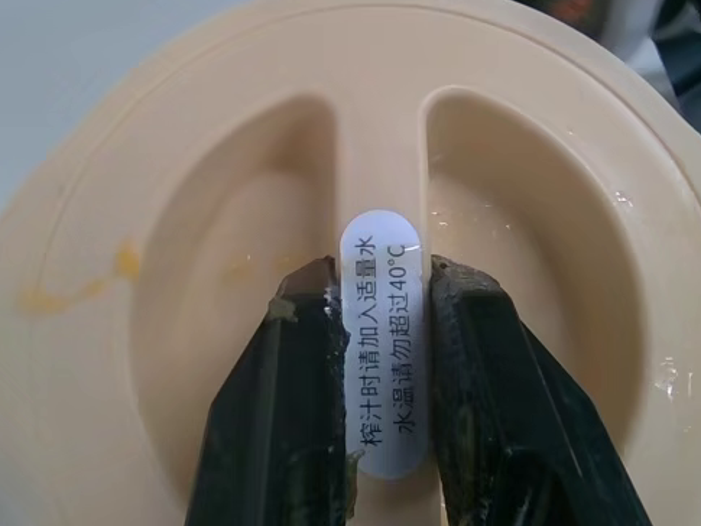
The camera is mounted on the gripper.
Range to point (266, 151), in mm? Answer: 110
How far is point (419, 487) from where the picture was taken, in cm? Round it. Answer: 9
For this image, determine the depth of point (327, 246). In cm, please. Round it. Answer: 11
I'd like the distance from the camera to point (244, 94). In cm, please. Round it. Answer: 10
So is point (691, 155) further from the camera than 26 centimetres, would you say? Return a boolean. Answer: False
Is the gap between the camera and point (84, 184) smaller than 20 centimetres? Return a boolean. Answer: True
